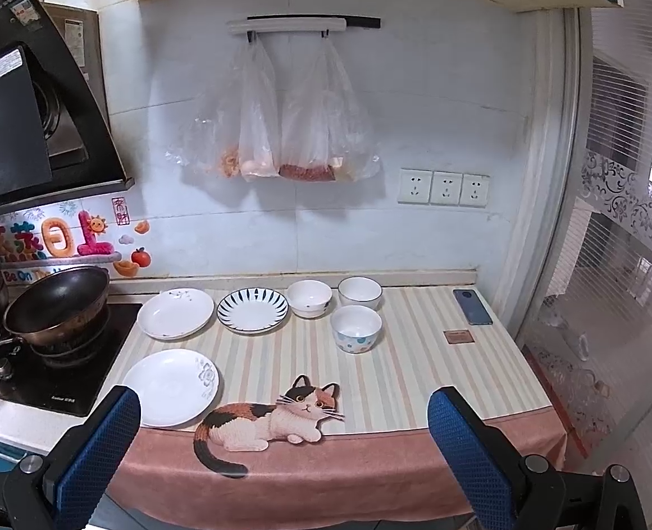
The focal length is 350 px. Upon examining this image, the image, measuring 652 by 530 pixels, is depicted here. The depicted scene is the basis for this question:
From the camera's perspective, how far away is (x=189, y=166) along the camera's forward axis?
822mm

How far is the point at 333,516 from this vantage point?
580 millimetres

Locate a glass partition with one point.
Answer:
(635, 301)

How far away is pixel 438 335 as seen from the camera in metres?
0.859

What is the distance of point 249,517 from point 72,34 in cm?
111.3

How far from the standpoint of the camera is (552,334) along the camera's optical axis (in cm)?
85.0

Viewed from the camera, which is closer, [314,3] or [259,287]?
[314,3]

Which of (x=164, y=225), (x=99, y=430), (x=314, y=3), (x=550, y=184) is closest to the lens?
(x=99, y=430)

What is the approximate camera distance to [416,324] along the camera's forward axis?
2.943 ft

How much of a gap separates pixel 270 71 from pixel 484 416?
88.4 cm

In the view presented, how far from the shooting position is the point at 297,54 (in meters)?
0.701

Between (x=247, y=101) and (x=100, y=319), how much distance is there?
0.631 metres

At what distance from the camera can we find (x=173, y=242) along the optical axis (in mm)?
923

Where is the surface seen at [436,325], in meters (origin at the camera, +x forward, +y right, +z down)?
(0.891, 0.297, 0.158)

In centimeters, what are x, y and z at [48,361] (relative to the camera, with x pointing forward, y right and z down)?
(64.8, -69.4, 23.5)

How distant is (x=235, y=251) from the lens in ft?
3.142

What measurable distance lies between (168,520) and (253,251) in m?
0.743

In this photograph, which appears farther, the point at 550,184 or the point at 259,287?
the point at 259,287
